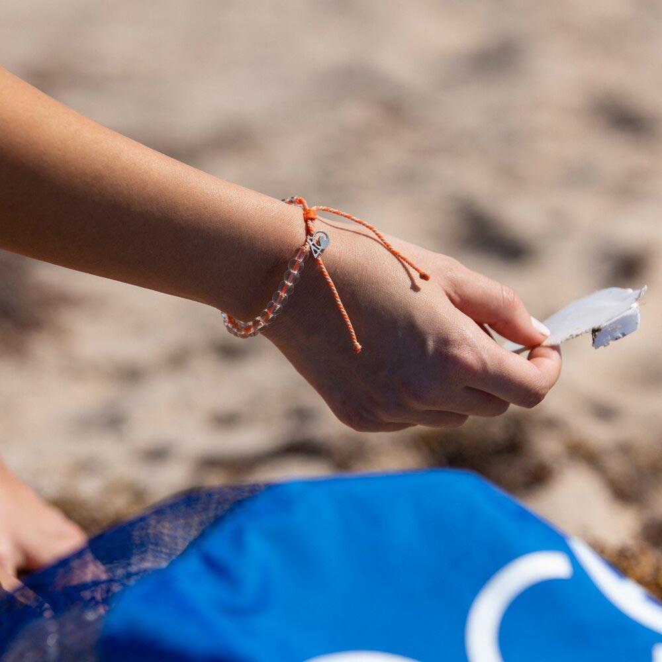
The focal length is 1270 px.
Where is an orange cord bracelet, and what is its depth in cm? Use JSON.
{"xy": [296, 269], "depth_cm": 55.8}
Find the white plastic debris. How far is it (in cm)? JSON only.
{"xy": [594, 318], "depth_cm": 58.9}
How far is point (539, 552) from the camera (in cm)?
69.1
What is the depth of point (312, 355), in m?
0.59
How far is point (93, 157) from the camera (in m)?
0.53
